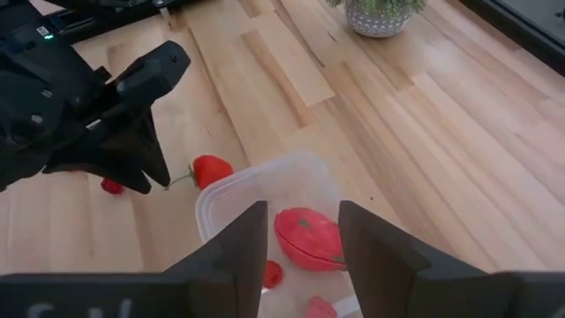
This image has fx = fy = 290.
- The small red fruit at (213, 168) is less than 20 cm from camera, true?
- No
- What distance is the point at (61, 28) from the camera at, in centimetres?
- Approx. 46.6 cm
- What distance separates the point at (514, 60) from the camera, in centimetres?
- Approx. 36.3 cm
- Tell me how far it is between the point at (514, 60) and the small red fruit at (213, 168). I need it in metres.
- Approx. 0.400 m
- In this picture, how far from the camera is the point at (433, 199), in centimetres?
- Approx. 28.7 cm
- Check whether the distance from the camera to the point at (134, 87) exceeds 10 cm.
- Yes
